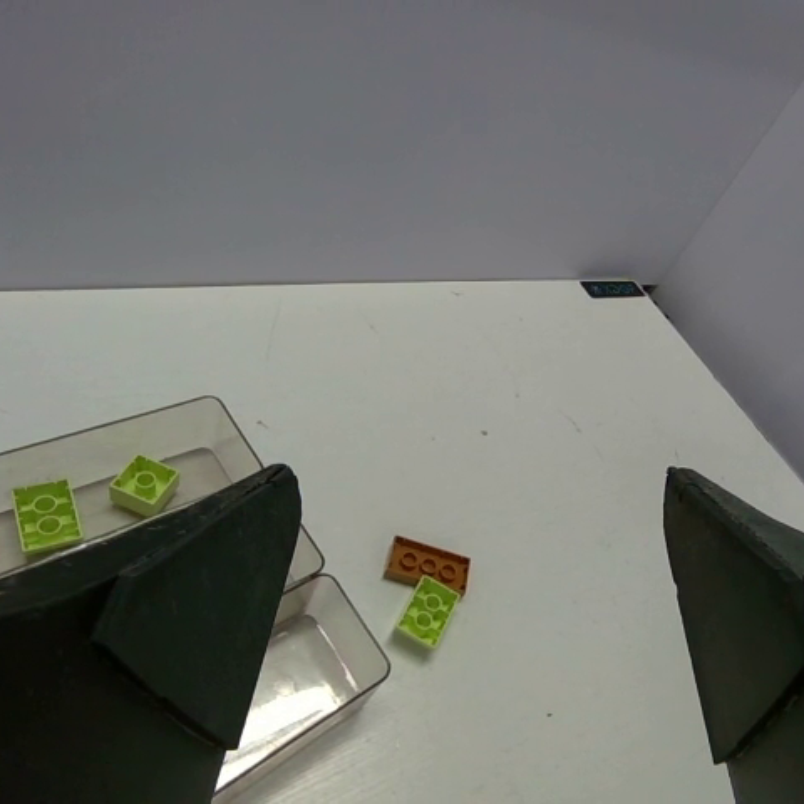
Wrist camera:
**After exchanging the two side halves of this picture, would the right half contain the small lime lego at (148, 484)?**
yes

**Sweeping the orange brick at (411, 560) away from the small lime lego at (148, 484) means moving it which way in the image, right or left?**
right

